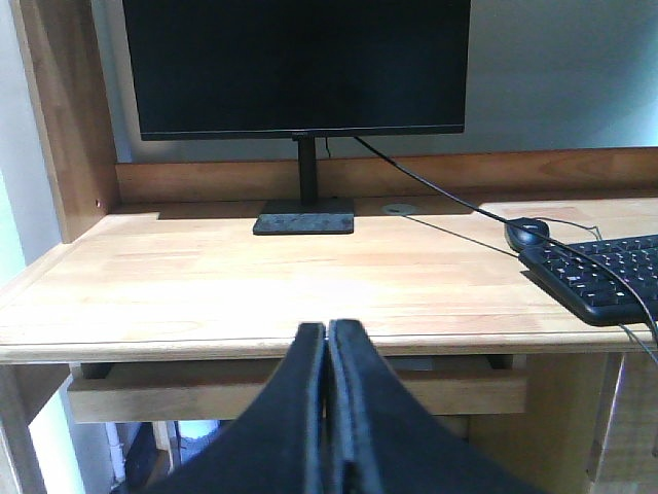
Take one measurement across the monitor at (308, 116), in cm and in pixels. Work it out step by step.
Physical size ≈ 56.0 cm
Opposite edges: (138, 116), (464, 116)
Apparent size = 464 − 138 = 326 px
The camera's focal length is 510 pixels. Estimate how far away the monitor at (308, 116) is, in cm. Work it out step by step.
Distance from the camera = focal length × physical size / apparent size = 510 × 56.0 / 326 = 87.6 cm
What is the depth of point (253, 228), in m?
0.885
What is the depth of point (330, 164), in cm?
103.3
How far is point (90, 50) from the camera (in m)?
0.933
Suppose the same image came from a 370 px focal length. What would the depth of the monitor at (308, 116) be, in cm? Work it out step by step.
Distance from the camera = focal length × physical size / apparent size = 370 × 56.0 / 326 = 63.6 cm
